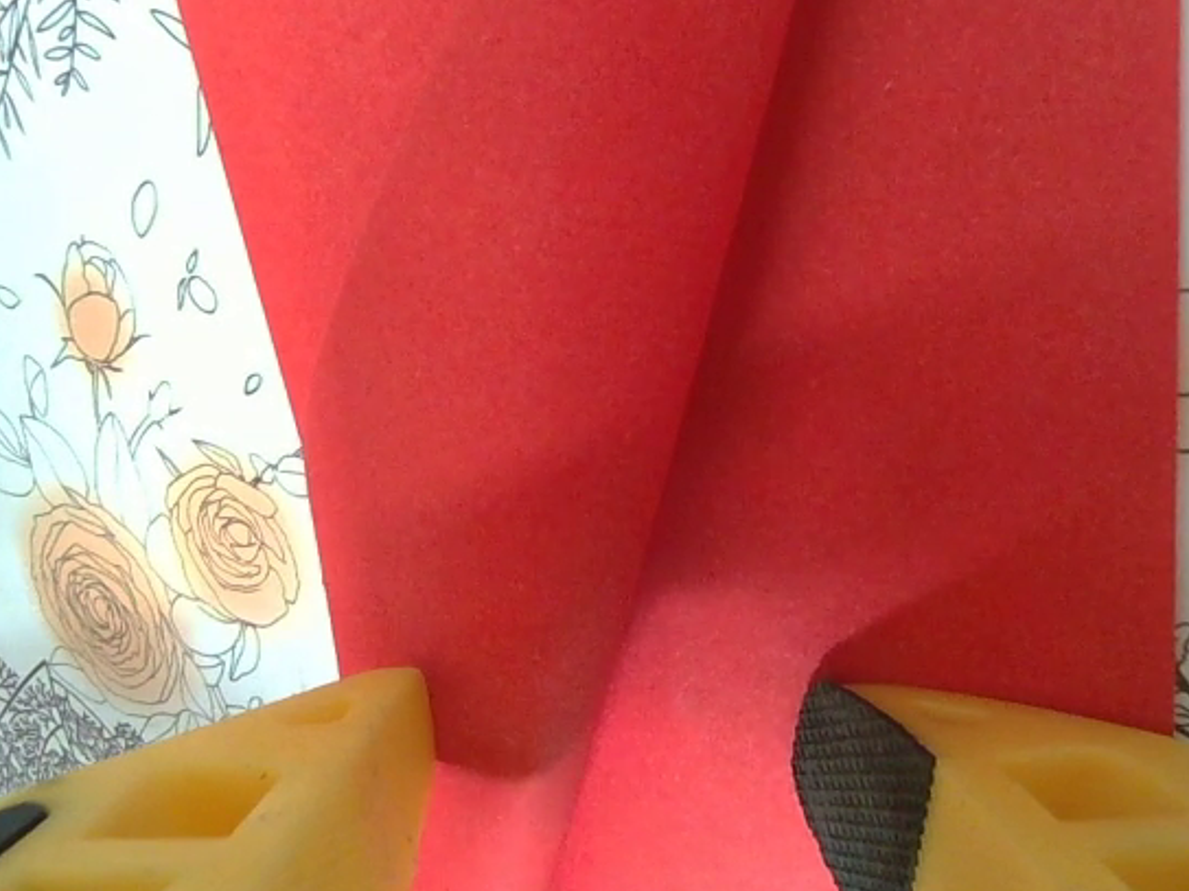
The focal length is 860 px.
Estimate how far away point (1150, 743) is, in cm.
6.9
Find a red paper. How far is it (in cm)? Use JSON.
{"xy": [489, 71], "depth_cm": 7.1}
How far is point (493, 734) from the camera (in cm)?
9.4
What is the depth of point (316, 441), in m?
0.095
